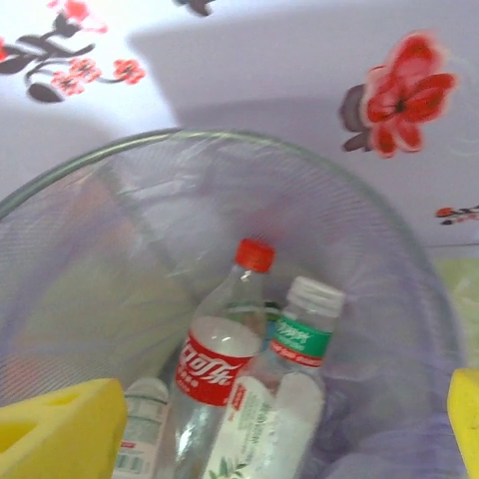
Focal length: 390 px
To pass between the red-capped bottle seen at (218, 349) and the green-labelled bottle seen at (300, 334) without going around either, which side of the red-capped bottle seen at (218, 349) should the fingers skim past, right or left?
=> Right
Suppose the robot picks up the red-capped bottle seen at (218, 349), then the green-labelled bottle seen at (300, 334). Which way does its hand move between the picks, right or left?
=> Right
